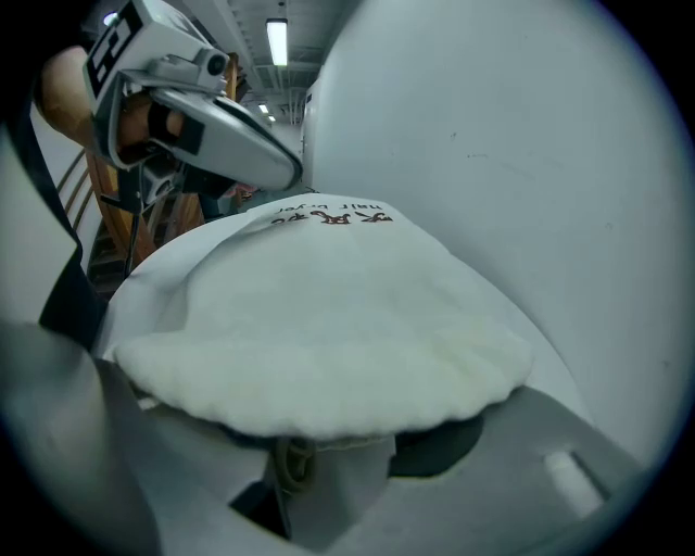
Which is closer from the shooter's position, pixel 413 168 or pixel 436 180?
pixel 436 180

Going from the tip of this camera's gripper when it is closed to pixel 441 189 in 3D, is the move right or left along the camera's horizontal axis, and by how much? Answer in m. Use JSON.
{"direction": "right", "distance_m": 0.219}

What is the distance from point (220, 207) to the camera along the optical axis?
1604 millimetres

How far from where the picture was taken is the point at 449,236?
31.2 centimetres

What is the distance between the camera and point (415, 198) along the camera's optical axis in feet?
1.298

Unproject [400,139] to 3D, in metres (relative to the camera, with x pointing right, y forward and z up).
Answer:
(0.164, 0.401, 0.413)

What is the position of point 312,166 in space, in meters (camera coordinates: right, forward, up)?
(-0.487, 2.073, 1.558)

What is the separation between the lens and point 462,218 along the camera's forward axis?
0.275m

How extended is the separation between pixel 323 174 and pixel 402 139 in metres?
1.264

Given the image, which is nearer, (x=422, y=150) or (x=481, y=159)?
(x=481, y=159)

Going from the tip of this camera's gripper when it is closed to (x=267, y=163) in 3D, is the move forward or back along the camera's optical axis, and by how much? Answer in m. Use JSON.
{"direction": "back", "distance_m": 0.032}

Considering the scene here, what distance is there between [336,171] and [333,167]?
2.63 inches

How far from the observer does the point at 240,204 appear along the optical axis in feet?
6.964

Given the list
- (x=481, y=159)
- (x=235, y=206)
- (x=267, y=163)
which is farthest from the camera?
(x=235, y=206)

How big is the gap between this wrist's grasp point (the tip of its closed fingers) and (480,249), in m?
0.303

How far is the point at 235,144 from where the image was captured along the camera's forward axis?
0.061 meters

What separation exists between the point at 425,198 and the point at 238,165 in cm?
40.9

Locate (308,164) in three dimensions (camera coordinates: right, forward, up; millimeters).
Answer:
(-584, 2252, 1739)

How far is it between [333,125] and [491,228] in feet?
4.587

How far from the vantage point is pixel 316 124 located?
1631 mm

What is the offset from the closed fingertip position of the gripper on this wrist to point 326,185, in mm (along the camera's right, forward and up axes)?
(-171, 1250, 863)

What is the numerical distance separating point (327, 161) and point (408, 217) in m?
1.221

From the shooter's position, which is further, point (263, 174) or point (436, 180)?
point (436, 180)

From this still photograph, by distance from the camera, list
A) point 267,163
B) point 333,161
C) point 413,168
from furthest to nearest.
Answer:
point 333,161 → point 413,168 → point 267,163

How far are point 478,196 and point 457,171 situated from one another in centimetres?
7.4

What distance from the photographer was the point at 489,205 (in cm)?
21.7

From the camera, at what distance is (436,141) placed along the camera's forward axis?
11.37 inches
